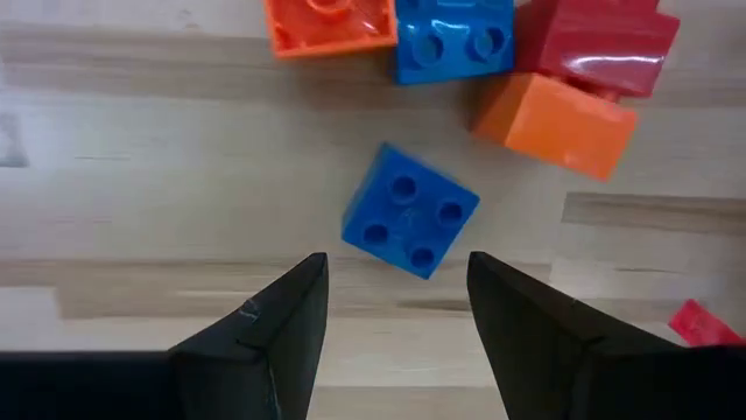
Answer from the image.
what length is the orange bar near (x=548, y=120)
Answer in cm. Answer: 4.0 cm end to end.
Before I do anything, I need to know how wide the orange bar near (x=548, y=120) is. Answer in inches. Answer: Maybe 0.8 in.
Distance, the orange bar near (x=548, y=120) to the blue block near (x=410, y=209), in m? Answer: The distance is about 0.045 m.
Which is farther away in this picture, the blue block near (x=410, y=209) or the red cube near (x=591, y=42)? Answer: The blue block is further away.
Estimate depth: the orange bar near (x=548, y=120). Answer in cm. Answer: Approximately 9.9 cm.
